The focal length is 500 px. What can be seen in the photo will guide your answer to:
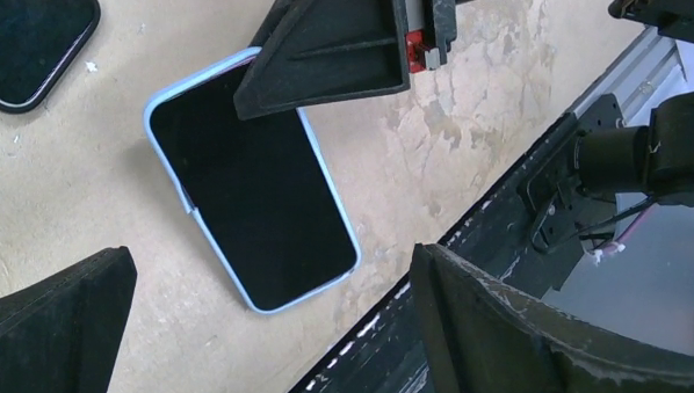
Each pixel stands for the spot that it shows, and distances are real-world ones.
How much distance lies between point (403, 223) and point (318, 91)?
0.601 feet

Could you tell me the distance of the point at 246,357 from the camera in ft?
1.00

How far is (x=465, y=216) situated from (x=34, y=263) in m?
0.33

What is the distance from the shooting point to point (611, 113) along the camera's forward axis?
568 millimetres

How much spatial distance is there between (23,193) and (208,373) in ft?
0.47

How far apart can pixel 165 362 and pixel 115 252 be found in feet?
0.55

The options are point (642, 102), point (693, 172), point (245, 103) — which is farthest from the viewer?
point (642, 102)

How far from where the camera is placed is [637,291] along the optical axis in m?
0.60

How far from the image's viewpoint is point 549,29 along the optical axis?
0.52m

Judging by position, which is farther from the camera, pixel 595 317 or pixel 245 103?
pixel 595 317

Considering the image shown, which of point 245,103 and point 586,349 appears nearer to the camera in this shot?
point 586,349

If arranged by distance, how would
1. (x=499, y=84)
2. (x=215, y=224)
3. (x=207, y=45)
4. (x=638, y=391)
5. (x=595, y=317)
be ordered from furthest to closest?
(x=595, y=317) > (x=499, y=84) > (x=207, y=45) > (x=215, y=224) > (x=638, y=391)

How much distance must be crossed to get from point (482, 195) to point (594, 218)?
6.21 inches

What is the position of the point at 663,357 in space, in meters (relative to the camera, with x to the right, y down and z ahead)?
(0.043, 0.022, 0.074)

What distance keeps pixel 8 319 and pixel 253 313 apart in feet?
0.75

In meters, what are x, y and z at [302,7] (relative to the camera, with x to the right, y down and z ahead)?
(-0.019, -0.080, 0.205)

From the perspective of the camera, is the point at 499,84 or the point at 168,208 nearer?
the point at 168,208

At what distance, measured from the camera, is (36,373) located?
9.2 centimetres

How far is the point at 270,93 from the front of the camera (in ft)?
0.74

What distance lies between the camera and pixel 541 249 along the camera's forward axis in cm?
47.9

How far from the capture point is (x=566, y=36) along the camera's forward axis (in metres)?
0.54

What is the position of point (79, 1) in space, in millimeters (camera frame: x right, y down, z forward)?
(-135, -98, 234)

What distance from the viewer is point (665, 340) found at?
64.1 cm
